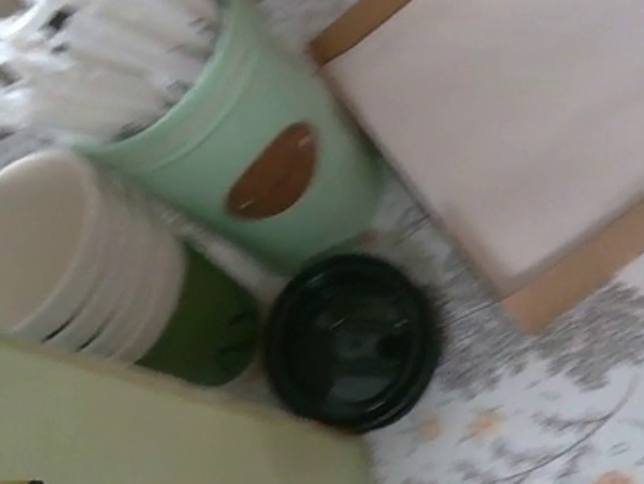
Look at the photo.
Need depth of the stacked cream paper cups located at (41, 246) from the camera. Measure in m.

Roughly 0.302 m.

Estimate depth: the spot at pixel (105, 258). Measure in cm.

Roughly 29.2 cm from the viewpoint.

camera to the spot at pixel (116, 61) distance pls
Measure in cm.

The camera is 25.3 cm from the spot at pixel (116, 61).

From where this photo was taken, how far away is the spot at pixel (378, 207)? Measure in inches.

The depth is 16.2 in.

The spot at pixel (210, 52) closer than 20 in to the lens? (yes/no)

Yes

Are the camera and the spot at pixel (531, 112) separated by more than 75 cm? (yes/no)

No

